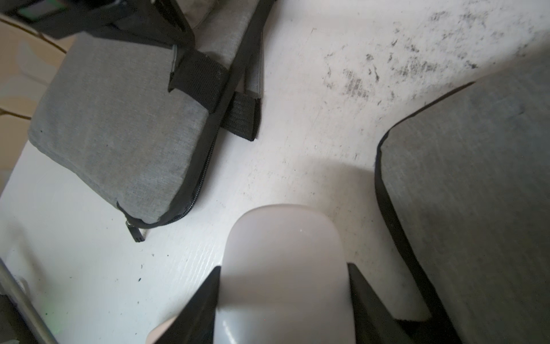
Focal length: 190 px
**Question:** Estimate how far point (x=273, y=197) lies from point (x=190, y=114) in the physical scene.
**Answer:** approx. 10.0 centimetres

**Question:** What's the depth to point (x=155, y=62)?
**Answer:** approx. 20.4 centimetres

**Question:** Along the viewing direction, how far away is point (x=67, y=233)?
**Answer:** approx. 25.5 centimetres

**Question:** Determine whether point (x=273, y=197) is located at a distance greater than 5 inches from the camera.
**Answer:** yep

